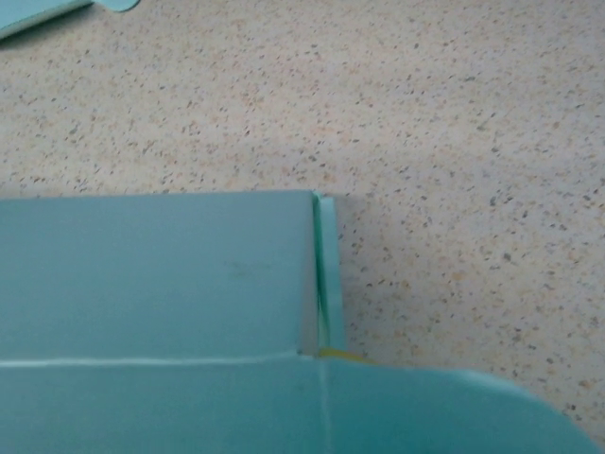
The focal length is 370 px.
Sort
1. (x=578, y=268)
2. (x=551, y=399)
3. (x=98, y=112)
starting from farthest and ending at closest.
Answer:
(x=98, y=112), (x=578, y=268), (x=551, y=399)

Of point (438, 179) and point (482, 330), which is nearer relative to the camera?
point (482, 330)

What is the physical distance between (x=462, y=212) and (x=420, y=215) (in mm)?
22

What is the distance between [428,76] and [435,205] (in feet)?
0.34

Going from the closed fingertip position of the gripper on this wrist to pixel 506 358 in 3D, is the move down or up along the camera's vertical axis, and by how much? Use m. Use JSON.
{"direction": "down", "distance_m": 0.018}

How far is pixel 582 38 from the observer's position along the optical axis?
0.832 ft

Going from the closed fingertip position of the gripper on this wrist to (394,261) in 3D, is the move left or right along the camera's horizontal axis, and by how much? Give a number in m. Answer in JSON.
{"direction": "right", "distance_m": 0.042}

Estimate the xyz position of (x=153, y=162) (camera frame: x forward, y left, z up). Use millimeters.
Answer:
(215, 88, 40)

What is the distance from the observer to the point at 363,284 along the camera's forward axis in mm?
171

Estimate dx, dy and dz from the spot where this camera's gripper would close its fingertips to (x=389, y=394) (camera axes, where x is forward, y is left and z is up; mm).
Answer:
(-24, -15, 4)

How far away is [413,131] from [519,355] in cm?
13.0

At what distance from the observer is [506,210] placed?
0.612 ft

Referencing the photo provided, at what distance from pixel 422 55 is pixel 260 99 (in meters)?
0.12

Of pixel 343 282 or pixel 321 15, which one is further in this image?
pixel 321 15

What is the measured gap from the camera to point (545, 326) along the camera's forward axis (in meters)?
0.16

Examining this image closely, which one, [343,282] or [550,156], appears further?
[550,156]

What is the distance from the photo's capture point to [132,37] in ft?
0.93

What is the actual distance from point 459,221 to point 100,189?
19.5 cm

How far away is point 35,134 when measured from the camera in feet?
0.76

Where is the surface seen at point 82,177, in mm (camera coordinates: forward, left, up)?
(213, 128, 31)

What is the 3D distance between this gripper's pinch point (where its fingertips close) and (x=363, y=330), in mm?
71

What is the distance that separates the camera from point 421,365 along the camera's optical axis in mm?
151

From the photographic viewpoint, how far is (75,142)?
22.7 centimetres

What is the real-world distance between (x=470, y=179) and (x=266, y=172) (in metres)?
0.11

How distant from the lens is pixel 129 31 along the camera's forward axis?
28.6 cm

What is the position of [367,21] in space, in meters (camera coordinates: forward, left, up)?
(0.276, -0.048, 0.158)

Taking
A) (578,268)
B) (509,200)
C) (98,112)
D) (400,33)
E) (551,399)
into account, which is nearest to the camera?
(551,399)
